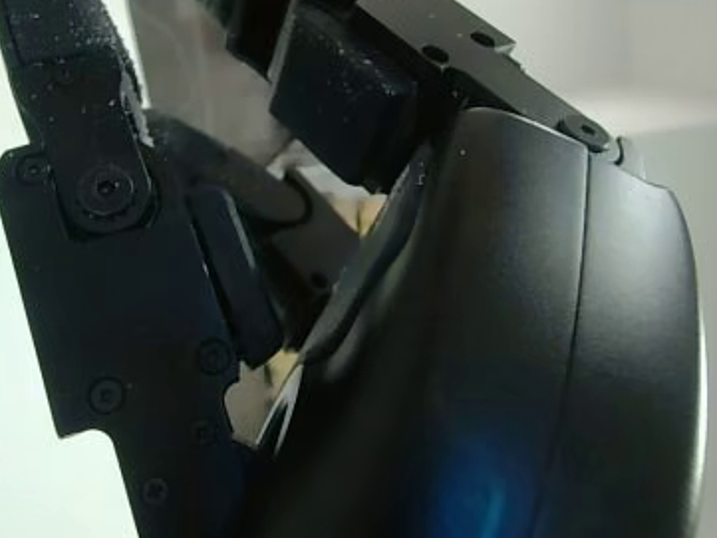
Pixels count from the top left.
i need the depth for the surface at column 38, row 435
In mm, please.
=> Around 362mm
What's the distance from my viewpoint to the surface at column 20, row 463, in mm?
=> Around 345mm
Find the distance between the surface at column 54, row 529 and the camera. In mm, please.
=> Around 373mm
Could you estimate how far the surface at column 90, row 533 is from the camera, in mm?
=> Around 413mm
